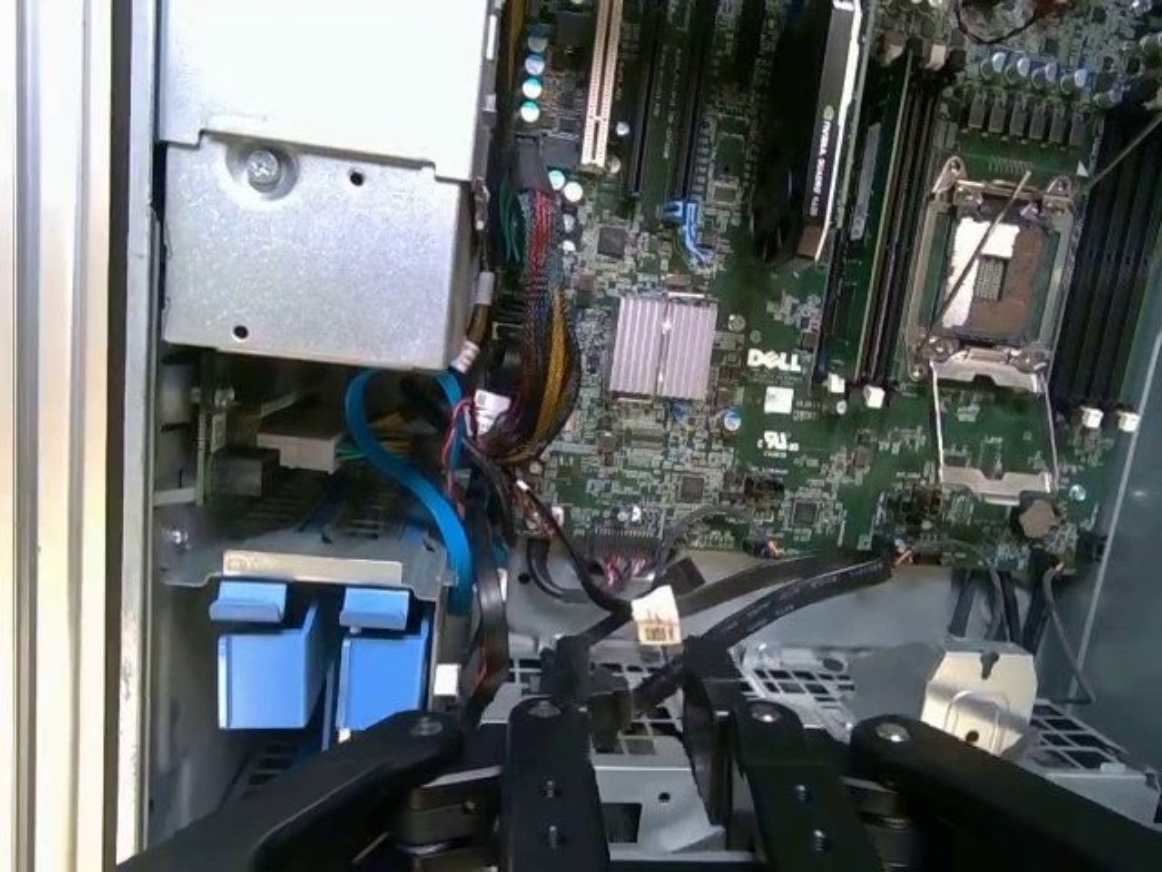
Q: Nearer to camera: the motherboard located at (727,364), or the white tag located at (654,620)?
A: The white tag.
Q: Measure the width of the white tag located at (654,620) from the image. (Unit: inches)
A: Around 0.5 in.
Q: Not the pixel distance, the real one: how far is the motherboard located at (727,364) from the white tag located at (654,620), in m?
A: Around 0.147 m.
